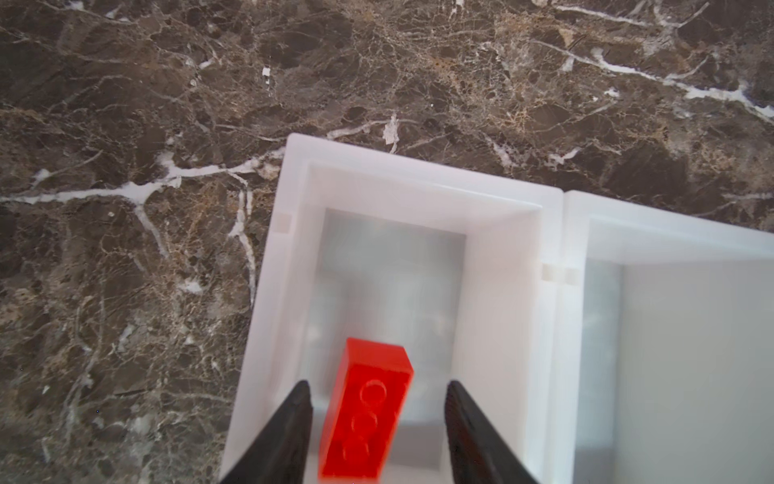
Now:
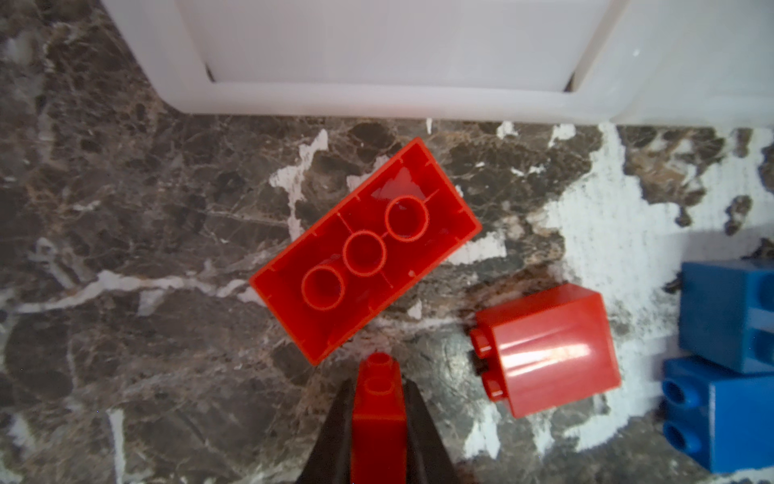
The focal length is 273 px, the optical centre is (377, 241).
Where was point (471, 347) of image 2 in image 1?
out of view
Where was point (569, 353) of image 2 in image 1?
out of view
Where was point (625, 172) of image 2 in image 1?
out of view
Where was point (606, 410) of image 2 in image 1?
out of view
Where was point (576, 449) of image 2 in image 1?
out of view
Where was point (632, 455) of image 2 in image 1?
out of view
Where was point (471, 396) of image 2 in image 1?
out of view
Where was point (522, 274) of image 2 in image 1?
out of view
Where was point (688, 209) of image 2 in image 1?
out of view
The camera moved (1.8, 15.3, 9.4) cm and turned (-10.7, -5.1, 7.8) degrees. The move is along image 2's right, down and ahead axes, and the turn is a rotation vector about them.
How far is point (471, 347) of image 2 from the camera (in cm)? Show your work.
Same point in image 1: out of view, so can't triangulate
Estimated depth ≈ 10.7 cm
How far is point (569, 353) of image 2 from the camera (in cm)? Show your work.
Same point in image 1: out of view, so can't triangulate
Estimated depth ≈ 9.1 cm
